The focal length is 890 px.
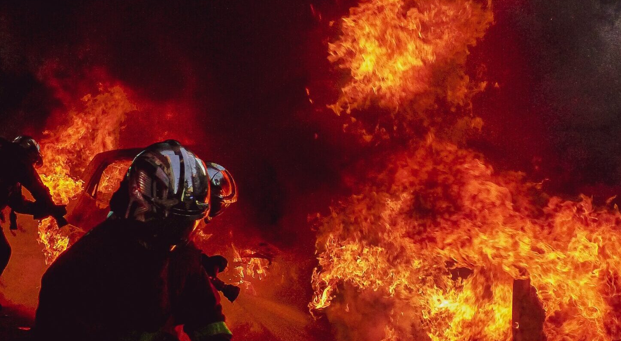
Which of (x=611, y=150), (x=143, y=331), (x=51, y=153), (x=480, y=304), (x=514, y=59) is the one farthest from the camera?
(x=51, y=153)

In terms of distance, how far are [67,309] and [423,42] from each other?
19.5 ft

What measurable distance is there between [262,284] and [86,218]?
1.71 metres

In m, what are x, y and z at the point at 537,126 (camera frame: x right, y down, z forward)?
(2.23, -0.44, 8.62)

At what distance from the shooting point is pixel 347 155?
8.72 metres

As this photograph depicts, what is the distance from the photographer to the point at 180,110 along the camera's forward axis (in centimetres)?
1024

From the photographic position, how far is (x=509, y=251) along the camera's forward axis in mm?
6258

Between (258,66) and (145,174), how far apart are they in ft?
22.0

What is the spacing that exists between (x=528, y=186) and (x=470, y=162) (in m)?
0.76

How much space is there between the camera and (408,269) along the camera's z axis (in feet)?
22.6

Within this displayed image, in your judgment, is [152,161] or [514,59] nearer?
[152,161]

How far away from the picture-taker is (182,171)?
3.39m

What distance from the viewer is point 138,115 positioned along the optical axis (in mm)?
10434

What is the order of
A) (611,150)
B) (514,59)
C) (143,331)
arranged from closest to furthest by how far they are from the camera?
1. (143,331)
2. (611,150)
3. (514,59)

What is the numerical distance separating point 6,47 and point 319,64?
15.1 ft

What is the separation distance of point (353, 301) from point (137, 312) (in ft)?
12.7

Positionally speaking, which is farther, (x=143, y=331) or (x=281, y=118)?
(x=281, y=118)

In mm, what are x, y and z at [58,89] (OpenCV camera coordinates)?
(-3087, -989, 11231)

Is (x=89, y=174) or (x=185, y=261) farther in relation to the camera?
(x=89, y=174)

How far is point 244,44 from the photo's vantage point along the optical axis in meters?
10.0

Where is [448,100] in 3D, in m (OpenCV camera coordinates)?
(1.33, -0.68, 8.48)

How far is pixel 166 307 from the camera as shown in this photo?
3.43 meters

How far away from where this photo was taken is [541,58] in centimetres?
931
